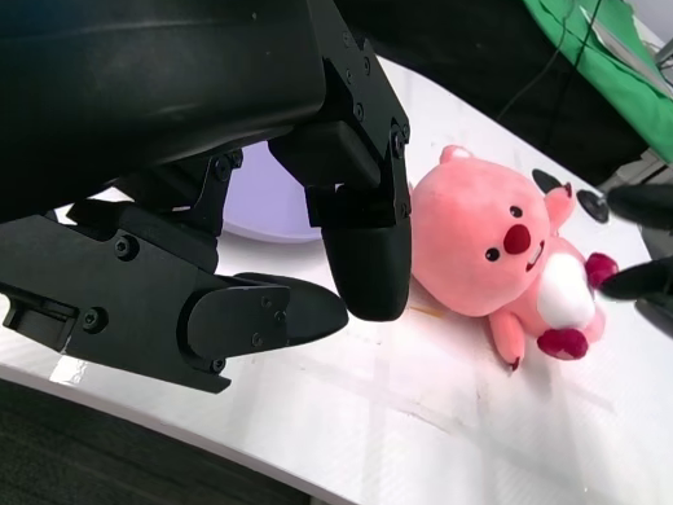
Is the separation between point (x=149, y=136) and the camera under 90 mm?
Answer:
yes
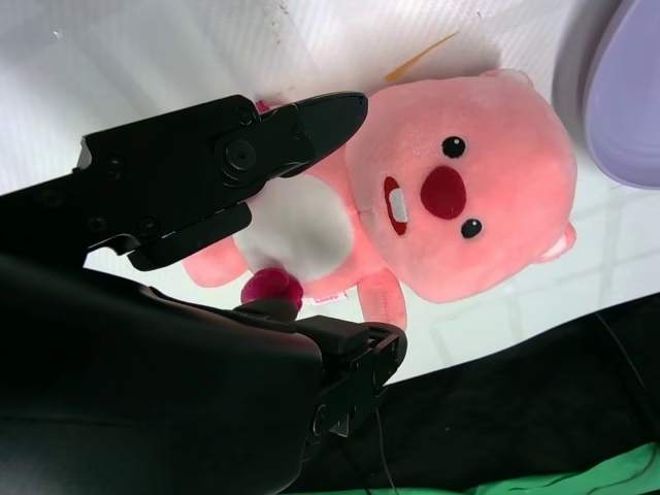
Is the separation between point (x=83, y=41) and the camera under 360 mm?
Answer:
yes
